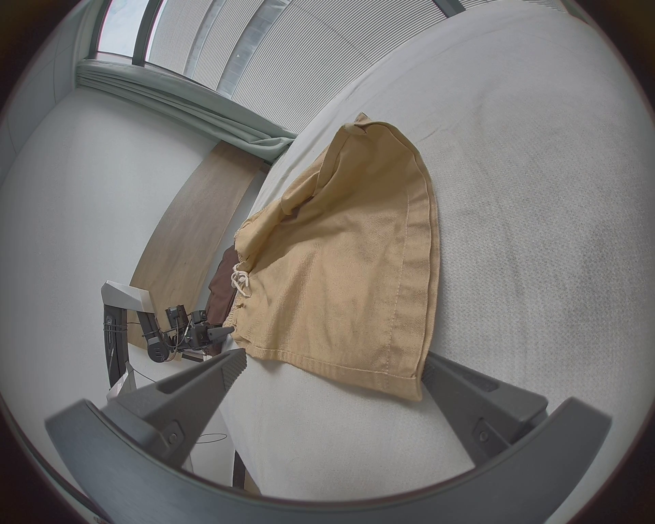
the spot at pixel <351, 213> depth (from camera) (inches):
7.3
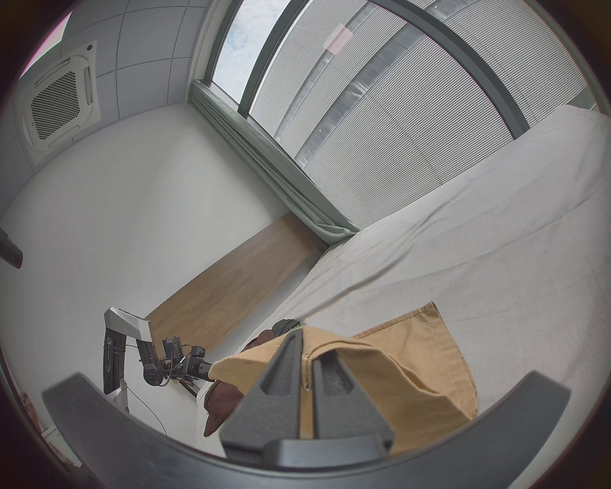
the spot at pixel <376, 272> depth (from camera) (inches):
21.1
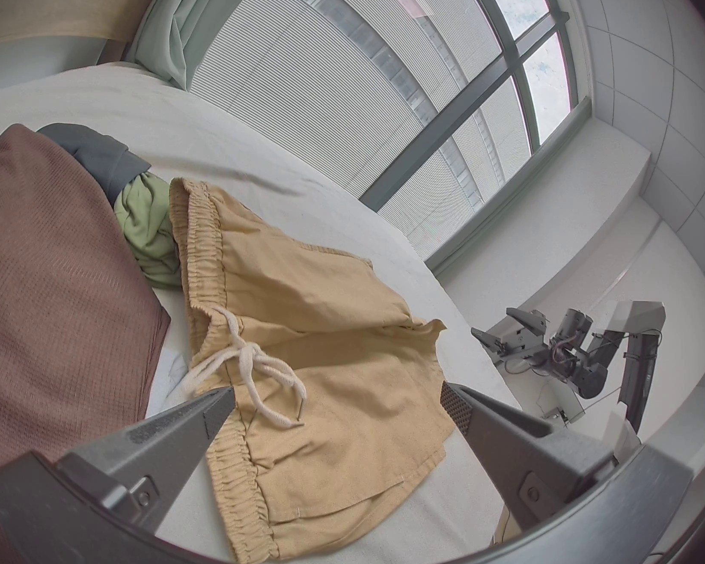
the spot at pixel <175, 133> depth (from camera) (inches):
12.1
